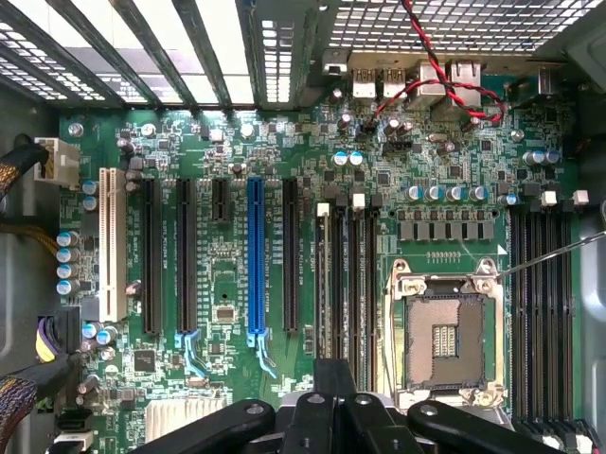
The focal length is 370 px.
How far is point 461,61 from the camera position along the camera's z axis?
204 mm

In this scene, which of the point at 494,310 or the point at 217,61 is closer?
the point at 217,61

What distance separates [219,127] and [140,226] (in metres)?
0.075

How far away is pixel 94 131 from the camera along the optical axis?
0.221 meters

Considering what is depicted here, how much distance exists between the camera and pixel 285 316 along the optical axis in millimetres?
219

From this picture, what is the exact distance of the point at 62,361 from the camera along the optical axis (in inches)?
6.54

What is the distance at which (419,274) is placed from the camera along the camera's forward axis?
23.1cm

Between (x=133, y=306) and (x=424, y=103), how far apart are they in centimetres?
21.2

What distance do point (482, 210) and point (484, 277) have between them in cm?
4.2

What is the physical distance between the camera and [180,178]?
0.703ft

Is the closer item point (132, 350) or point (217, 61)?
point (217, 61)

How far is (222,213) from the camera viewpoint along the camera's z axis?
217 millimetres

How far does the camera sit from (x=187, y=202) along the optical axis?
0.705ft

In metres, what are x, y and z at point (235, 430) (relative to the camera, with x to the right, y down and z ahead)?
(-0.015, 0.045, 0.084)

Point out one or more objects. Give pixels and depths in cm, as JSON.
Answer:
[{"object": "open CPU socket", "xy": [442, 332], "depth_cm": 23.3}]

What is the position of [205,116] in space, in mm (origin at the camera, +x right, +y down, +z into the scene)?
(-58, -70, 226)

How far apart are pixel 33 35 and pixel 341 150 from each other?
15.8 cm
